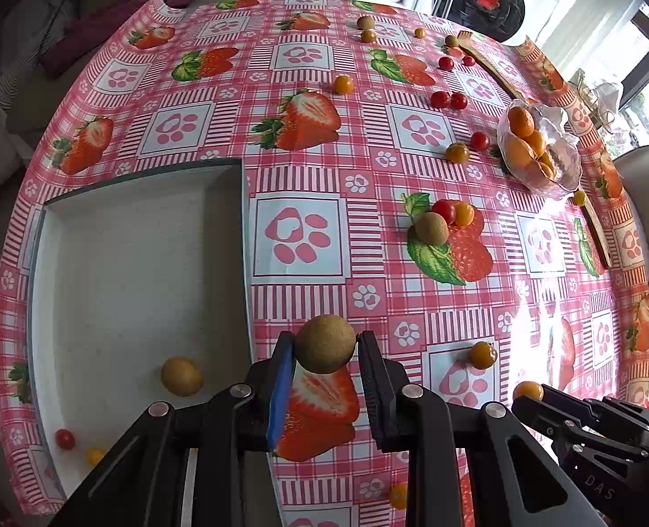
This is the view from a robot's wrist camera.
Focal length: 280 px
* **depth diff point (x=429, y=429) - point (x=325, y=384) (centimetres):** -11.7
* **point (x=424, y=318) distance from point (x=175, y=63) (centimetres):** 42.2
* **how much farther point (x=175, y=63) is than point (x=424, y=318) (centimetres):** 6.2
